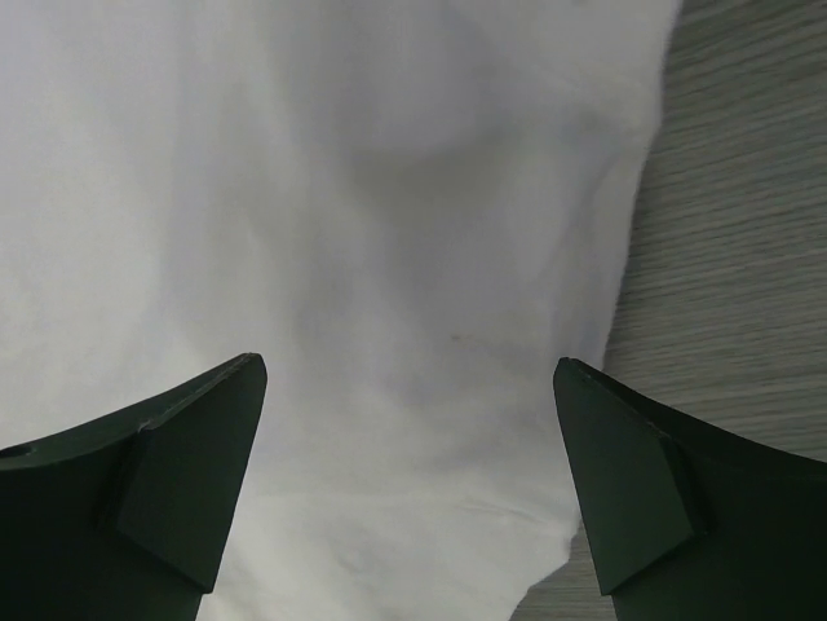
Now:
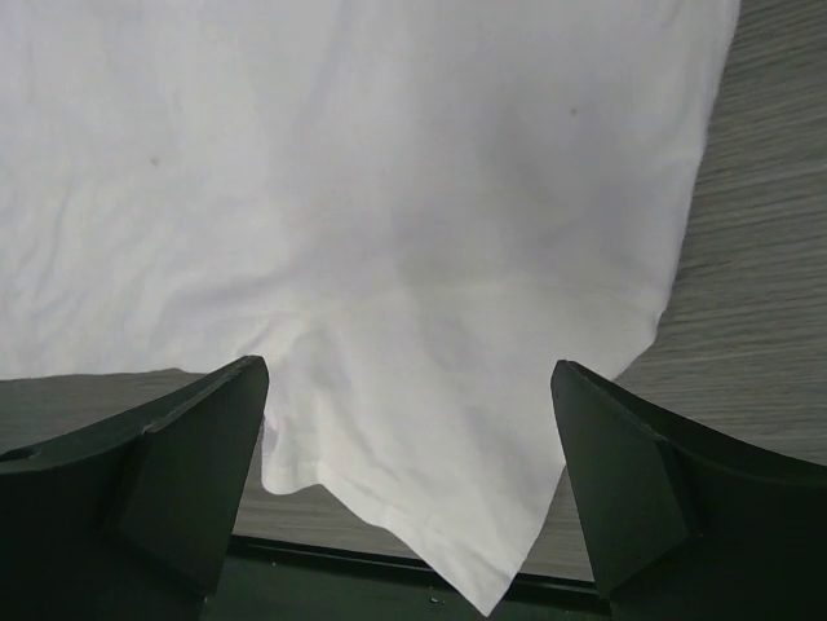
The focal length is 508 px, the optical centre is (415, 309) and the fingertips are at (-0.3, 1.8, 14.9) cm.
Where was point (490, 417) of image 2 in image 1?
[411, 612]
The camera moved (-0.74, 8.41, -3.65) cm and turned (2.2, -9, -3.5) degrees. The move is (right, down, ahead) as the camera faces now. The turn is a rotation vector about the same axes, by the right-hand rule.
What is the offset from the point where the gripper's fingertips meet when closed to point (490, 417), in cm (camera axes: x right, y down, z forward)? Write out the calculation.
Match in image 1: (411, 612)
Lens distortion: small
Without the rotation = (411, 612) rotated by (-2.2, 9, 3.5) degrees = (472, 643)
Shift in y = 643 − 417 = 226 px
Pixels from centre = 643 − 309 = 334 px
Depth = (focal length × move down − pixels from centre × move ahead) ÷ shift = (508 × 8.41 − 334 × (-3.65)) ÷ 226 = (4272.28 − (-1219.1)) ÷ 226 = 5491.38 ÷ 226 = 24.3 cm
Right of the camera = (x − centre x) × depth ÷ focal length = (490 − 415) × 24.3 ÷ 508 = 3.6 cm
Down from the camera = (y − centre y) × depth ÷ focal length = (417 − 309) × 24.3 ÷ 508 = 5.2 cm
From the fingertips = (right, down, depth) − fingertips = (3.6, 5.2, 24.3) − (-0.3, 1.8, 14.9) = (3.9, 3.4, 9.4) cm
Would closing now pinch that exact spot? no
